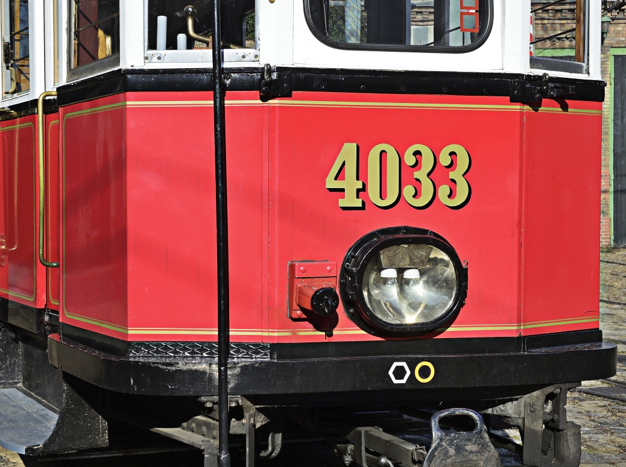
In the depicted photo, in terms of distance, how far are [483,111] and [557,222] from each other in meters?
0.56

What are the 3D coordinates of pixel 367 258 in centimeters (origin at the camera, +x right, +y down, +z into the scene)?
(19, 9, 376)

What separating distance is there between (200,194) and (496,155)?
1122 mm

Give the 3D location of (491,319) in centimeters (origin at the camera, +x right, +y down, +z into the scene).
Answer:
(68, 33, 402)

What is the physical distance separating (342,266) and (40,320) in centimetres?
162

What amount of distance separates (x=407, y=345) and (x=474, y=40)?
3.86 ft

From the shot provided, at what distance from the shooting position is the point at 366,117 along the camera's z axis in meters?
3.82

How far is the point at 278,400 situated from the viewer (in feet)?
12.6

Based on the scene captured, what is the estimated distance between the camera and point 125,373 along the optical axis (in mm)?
3794

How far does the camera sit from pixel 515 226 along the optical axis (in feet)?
13.2

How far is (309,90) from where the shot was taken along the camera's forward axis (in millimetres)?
3768

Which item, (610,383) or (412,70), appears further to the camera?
(610,383)

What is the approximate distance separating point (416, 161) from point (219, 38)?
2.84 feet

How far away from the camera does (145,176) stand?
148 inches

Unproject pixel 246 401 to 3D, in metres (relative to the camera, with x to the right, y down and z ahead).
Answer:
(-0.24, 0.61, 3.78)

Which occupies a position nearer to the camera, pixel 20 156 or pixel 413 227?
pixel 413 227

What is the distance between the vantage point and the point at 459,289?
389 centimetres

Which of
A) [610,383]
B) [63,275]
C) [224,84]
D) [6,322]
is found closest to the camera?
[224,84]

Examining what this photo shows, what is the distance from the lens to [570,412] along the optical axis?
732 cm

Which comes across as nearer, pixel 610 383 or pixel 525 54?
pixel 525 54

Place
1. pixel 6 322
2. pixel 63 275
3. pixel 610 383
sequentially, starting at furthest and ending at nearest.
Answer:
pixel 610 383, pixel 6 322, pixel 63 275

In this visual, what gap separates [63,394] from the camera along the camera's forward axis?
4.45 meters

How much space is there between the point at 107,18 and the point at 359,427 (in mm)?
1862
